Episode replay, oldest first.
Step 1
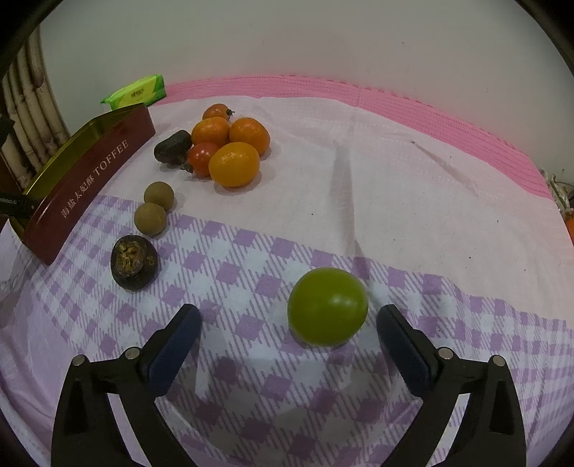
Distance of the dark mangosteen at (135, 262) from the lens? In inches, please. 4.4
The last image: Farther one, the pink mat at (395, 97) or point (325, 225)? pink mat at (395, 97)
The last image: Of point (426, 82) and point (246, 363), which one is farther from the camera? point (426, 82)
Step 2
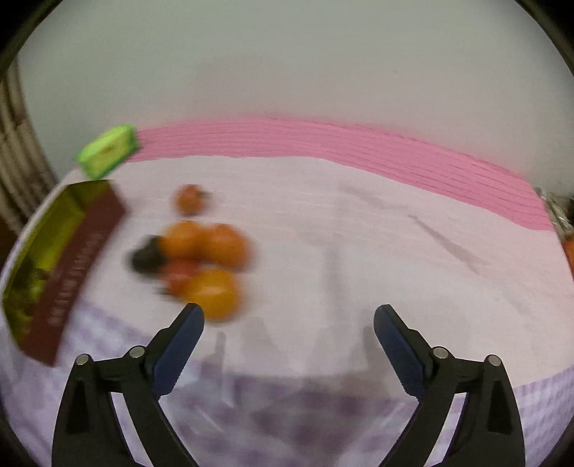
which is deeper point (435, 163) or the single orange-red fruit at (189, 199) point (435, 163)
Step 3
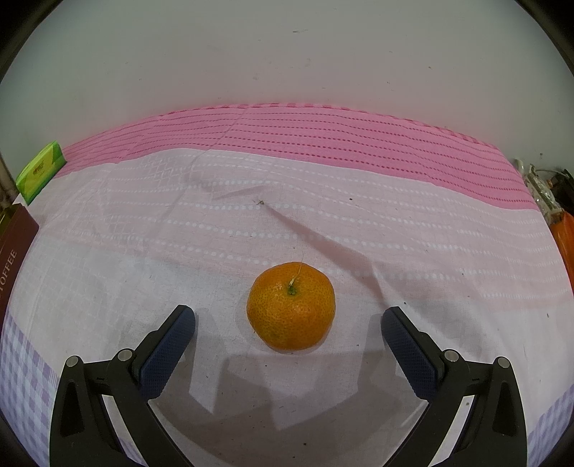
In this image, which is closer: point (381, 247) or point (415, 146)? point (381, 247)
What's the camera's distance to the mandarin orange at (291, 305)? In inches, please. 3.5
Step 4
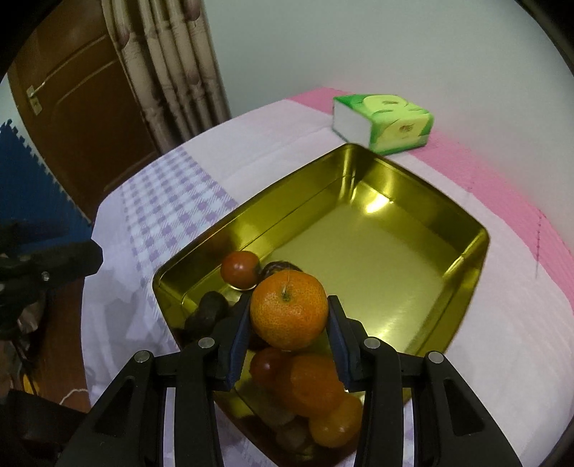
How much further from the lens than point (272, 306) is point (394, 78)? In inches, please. 8.6
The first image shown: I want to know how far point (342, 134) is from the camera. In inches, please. 8.5
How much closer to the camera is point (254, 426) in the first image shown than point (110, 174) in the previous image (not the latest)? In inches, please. 4.8
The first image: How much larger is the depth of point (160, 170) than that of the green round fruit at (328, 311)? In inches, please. 4.1
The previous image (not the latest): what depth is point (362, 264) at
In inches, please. 4.9
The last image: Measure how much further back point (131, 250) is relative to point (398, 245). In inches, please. 1.2
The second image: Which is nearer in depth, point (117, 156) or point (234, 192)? point (234, 192)
